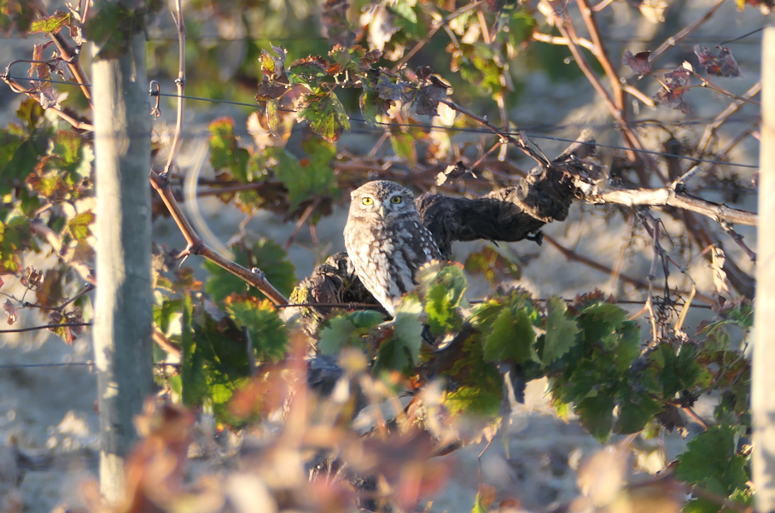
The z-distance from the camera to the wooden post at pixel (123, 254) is 1333 mm.
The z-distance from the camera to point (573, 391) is 1595 mm.
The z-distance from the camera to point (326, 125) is 1774 mm.
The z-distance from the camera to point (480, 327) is 1555 mm.
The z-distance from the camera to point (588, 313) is 1599 mm.
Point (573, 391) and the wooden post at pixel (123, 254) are 824 mm apart.
